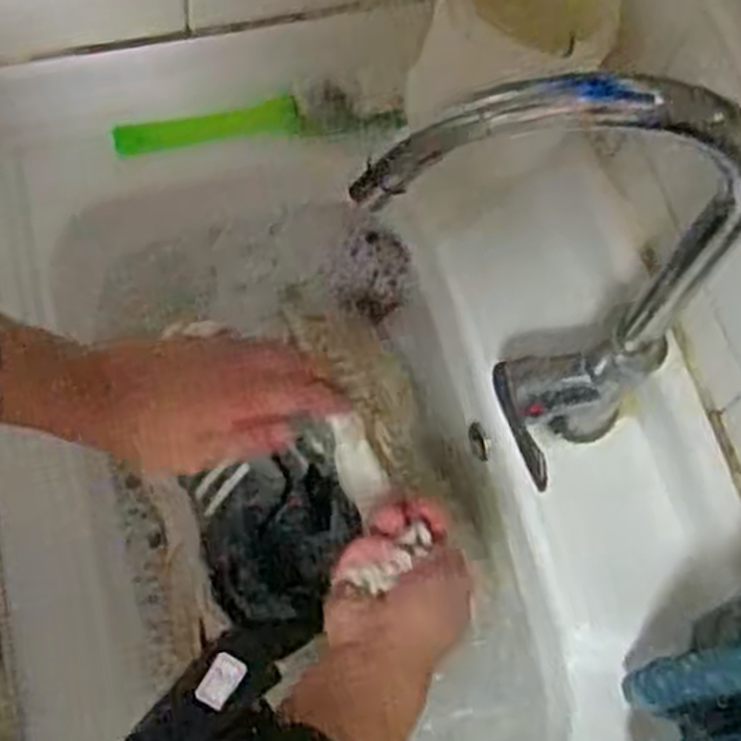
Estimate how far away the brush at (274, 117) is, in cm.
81.3
